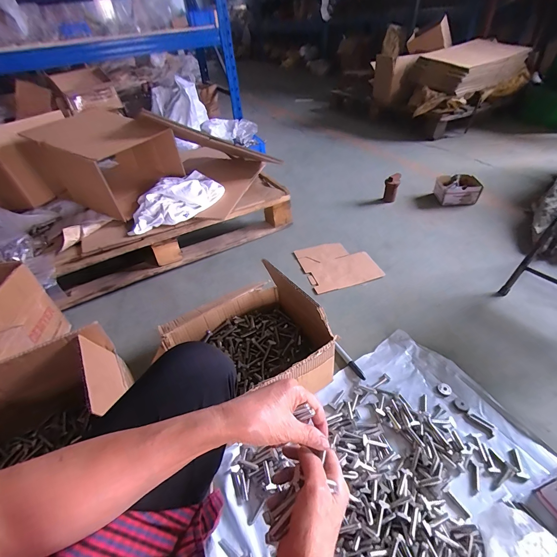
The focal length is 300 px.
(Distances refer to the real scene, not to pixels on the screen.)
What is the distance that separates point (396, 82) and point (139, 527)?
281.7 centimetres

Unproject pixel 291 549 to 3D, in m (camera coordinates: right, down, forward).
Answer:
(0.011, 0.233, 0.256)

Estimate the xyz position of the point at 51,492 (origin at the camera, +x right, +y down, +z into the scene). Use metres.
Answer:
(-0.193, 0.182, 0.253)

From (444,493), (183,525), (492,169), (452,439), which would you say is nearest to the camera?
(183,525)

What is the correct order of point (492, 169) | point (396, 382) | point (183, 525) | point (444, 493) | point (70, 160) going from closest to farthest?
point (183, 525), point (444, 493), point (396, 382), point (70, 160), point (492, 169)

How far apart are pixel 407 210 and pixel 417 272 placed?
1.559 ft

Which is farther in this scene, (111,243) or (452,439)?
(111,243)

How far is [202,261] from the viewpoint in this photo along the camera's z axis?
1.210 m

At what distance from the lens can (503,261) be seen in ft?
3.479

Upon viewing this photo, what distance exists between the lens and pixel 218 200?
1155 mm

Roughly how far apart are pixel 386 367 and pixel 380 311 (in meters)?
0.203

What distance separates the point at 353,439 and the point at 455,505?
0.203m

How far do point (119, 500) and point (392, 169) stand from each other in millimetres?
1704

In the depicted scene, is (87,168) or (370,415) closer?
(370,415)

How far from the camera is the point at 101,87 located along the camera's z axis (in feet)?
6.221

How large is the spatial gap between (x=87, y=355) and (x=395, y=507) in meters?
0.655

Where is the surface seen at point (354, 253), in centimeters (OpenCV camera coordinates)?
(29.6, -9.7, 116.4)

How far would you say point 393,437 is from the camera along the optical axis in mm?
650

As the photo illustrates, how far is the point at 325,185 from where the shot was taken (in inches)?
65.28

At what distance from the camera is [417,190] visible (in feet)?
4.966

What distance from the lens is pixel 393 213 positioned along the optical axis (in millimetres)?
1405

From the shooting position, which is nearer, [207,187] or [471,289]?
[471,289]

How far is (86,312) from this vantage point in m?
1.015
